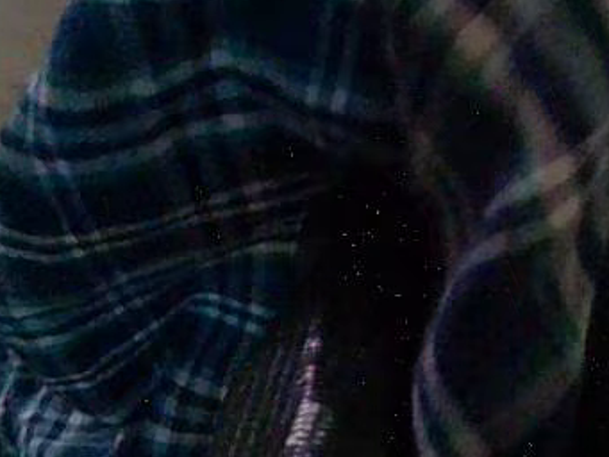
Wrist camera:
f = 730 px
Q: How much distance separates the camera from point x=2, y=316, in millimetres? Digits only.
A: 106
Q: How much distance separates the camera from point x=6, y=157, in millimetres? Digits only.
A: 91
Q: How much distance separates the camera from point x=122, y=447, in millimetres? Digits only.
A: 109
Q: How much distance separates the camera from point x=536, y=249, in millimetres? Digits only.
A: 56
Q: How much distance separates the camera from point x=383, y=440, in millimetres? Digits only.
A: 55
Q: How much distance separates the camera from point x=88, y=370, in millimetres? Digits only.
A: 107
